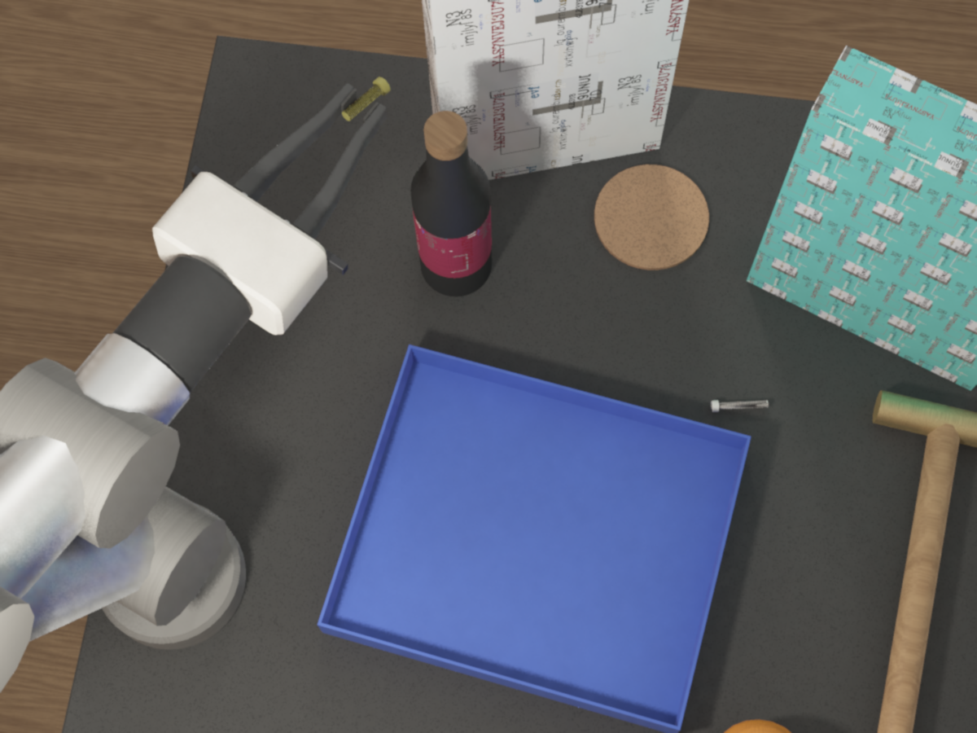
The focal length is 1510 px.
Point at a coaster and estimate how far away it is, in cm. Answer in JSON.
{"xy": [651, 217], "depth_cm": 127.3}
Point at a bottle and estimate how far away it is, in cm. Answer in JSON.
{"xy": [452, 210], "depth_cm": 111.3}
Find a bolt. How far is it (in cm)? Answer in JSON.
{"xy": [737, 405], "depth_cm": 121.4}
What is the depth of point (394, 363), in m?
1.24
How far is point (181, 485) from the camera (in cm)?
120.3
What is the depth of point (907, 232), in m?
1.06
